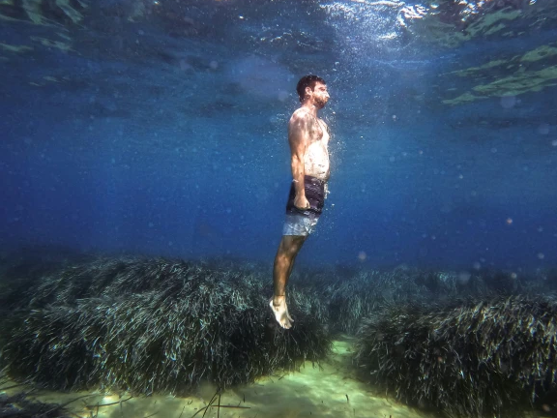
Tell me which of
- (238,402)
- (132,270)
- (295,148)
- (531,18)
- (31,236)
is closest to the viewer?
(238,402)

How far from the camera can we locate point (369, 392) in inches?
161

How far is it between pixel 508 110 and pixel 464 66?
8.23m

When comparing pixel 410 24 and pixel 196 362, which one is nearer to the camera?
pixel 196 362

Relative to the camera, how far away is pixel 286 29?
1308cm

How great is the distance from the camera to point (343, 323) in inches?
294

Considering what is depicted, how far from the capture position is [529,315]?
12.9 ft

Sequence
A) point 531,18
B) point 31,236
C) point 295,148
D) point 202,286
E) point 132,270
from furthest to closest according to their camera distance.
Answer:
point 31,236, point 531,18, point 132,270, point 202,286, point 295,148

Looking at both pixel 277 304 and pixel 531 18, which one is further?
pixel 531 18

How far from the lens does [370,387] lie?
13.8 feet

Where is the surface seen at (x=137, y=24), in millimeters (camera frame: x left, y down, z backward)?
(5753, -7664, -14192)

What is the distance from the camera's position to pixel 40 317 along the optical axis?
5046 millimetres

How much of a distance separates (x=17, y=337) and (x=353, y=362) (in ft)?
15.5

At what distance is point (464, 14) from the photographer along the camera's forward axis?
10.9 m

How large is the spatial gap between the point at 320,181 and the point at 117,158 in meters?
55.2

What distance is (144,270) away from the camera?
7492mm

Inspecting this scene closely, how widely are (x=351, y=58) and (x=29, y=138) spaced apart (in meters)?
43.3

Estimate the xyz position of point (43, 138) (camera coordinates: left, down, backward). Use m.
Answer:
(27.94, -8.35, -41.83)

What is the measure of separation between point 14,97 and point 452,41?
3026cm

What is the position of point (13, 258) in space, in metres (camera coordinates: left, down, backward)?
(10.54, 2.03, -14.01)

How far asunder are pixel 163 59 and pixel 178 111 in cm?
914

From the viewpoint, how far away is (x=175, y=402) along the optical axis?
3804mm

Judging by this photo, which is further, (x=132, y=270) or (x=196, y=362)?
(x=132, y=270)
